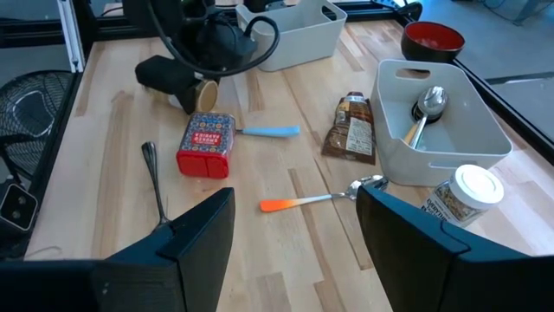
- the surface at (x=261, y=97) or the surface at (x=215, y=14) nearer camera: The surface at (x=215, y=14).
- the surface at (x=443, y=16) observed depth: 265.3 cm.
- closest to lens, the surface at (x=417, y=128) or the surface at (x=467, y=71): The surface at (x=417, y=128).
